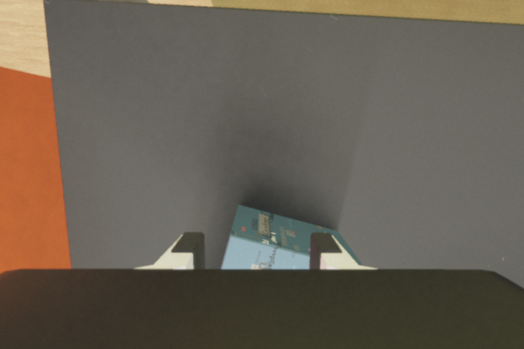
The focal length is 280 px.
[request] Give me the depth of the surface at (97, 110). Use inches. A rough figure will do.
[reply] The camera is 8 inches from the surface at (97, 110).
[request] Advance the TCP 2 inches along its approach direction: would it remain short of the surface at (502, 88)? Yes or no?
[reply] Yes.
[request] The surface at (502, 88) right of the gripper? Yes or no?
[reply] Yes.
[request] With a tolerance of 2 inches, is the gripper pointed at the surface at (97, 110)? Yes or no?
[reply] No.
